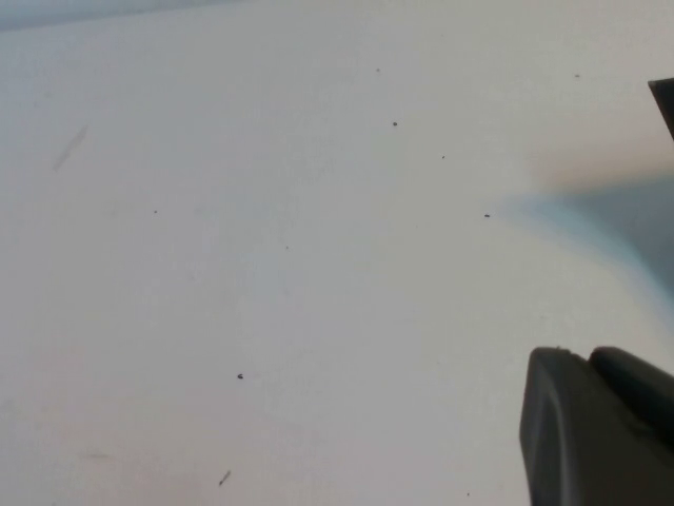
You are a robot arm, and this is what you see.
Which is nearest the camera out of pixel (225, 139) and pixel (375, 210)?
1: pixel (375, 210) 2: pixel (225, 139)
1: pixel (375, 210)
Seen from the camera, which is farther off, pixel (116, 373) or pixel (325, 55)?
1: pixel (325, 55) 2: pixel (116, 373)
1: pixel (325, 55)
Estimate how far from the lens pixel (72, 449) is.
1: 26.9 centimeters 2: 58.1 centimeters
1: 26.9 centimeters
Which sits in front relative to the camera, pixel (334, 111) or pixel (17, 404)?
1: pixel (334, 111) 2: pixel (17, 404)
2: pixel (17, 404)
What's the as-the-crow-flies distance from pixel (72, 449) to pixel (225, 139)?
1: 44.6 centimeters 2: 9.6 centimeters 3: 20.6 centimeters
3: 20.6 centimeters
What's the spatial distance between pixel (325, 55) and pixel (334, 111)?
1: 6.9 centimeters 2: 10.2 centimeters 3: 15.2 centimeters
1: 6.9 centimeters
